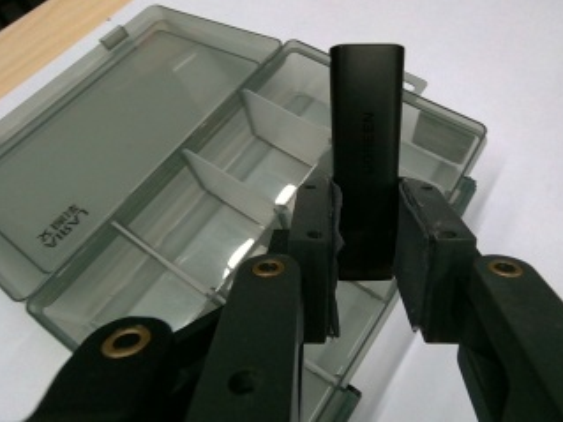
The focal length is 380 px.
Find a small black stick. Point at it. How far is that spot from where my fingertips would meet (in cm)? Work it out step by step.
Where the fingertips would meet: pixel (373, 232), depth ≈ 11.2 cm
Small black stick: pixel (367, 138), depth ≈ 9.9 cm
Forward = object depth - fingertip depth = 9.9 - 11.2 = -1.3 cm
Right of the fingertips ≈ -0.3 cm
Down from the fingertips ≈ -2.5 cm
Total distance = √(forward² + right² + down²) = √((-1.3)² + (-0.3)² + (-2.5)²) = 2.8 cm
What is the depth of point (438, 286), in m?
0.080
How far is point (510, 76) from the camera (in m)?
0.273
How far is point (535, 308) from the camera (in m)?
0.062
